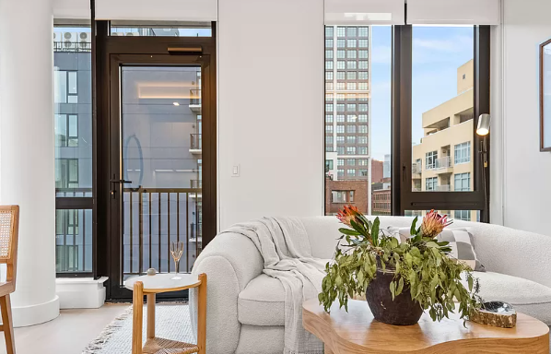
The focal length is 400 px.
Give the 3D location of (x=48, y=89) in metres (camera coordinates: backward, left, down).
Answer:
(-2.91, 1.67, -0.63)

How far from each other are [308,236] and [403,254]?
1642 millimetres

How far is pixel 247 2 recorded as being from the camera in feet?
11.3

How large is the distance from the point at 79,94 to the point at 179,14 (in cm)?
106

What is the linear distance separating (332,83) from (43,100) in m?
2.30

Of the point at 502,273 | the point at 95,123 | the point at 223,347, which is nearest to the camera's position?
the point at 223,347

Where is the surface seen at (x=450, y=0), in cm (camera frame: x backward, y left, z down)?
(-352, -144, -145)

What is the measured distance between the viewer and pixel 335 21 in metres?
3.46

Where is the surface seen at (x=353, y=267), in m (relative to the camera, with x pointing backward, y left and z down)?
(-1.39, -0.27, 0.32)

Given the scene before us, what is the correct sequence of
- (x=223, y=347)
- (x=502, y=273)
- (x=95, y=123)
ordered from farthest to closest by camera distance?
(x=95, y=123) → (x=502, y=273) → (x=223, y=347)

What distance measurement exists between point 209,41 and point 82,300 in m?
2.37

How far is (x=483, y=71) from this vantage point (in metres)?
3.65

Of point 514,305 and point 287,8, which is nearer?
point 514,305

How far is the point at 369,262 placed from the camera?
1.35 m

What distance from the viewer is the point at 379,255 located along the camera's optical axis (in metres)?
1.39

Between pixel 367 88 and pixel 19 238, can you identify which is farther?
pixel 367 88

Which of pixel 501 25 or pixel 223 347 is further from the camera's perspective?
pixel 501 25

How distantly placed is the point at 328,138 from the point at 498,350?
2457 millimetres

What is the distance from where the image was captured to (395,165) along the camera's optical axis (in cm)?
357

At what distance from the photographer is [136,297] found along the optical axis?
69.8 inches

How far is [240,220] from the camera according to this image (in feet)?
10.9

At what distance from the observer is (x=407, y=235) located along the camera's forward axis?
8.66 ft

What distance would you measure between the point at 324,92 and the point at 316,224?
3.87 ft
